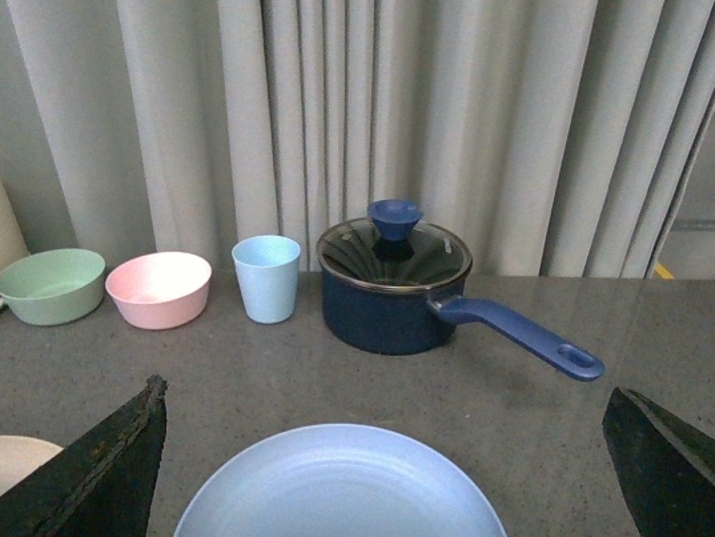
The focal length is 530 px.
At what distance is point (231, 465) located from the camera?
1.256 ft

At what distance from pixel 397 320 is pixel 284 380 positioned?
0.127 metres

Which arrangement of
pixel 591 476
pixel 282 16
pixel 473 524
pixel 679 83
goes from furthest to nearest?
pixel 679 83, pixel 282 16, pixel 591 476, pixel 473 524

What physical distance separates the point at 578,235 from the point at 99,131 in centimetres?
61.5

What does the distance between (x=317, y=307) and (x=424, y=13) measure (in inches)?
13.79

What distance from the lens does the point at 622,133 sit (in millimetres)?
617

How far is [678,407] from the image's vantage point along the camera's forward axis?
1.664 ft

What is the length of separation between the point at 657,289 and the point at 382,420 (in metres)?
0.444

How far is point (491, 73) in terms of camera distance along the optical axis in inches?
24.23

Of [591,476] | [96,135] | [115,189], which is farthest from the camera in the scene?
[115,189]

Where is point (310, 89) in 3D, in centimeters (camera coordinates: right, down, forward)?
(-5.1, -19.5, 58.3)

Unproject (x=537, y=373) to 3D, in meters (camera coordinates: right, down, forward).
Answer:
(0.183, 0.108, 0.544)

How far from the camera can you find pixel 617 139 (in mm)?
620

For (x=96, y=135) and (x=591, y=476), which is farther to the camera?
(x=96, y=135)

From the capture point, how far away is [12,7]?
530mm

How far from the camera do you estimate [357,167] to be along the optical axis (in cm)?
63.3

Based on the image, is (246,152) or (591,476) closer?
(591,476)

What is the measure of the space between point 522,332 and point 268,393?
240 mm

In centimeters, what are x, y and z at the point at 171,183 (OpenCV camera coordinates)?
(-22.7, -10.3, 63.8)

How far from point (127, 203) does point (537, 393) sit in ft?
1.827

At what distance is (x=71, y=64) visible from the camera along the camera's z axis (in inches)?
23.02

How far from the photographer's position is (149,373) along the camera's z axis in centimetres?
52.2
